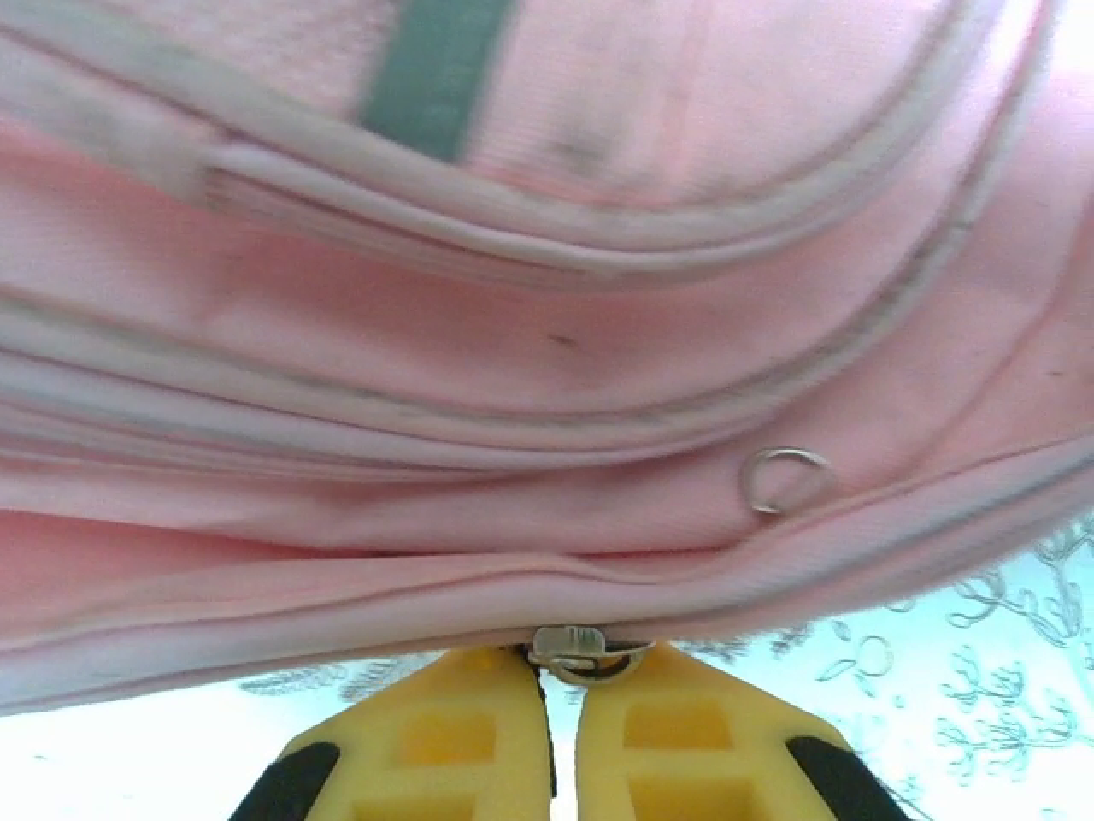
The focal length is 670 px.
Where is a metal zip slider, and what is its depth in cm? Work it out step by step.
Location: (578, 657)
Opposite edges: (532, 641), (633, 670)
Span in the image = √((633 − 532)² + (670 − 641)²) = 105 px
Real span ≈ 1.3 cm
Depth = focal length × real span ÷ span in the image = 670 × 1.3 ÷ 105 = 8.3 cm
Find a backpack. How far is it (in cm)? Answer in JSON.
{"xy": [435, 324], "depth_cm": 6.8}
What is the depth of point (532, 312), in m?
0.069
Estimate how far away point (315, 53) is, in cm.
5.5
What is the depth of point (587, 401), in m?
0.073
